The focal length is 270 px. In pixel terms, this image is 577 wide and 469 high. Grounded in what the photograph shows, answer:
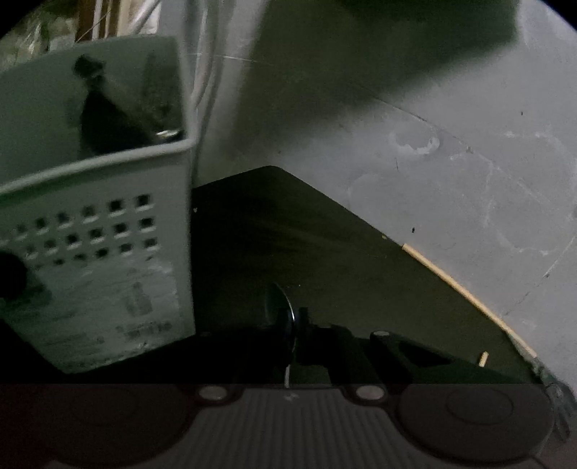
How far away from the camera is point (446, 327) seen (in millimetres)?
228

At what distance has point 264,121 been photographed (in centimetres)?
36.8

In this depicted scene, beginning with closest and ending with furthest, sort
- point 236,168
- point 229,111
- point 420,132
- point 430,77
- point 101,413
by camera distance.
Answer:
point 101,413, point 430,77, point 420,132, point 229,111, point 236,168

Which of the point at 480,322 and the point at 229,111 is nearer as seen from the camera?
the point at 480,322

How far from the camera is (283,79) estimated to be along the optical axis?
314 mm

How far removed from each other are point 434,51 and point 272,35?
22.1 cm

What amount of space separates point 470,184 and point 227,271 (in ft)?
0.83

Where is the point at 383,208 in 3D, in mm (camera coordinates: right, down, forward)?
(110, -48, 311)

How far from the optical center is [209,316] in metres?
0.19

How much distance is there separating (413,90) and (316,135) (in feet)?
0.46

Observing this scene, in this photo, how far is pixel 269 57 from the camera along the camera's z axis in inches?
12.14

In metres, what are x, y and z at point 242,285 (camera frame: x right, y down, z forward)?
(-0.041, 0.030, 0.217)

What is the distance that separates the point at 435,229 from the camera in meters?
0.28

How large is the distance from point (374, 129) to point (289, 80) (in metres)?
0.14

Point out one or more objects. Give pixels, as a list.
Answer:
- spoon (279,310)

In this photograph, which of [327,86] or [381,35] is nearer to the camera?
[381,35]

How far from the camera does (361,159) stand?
30.1 centimetres

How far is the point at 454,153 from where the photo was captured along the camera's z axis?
0.740ft
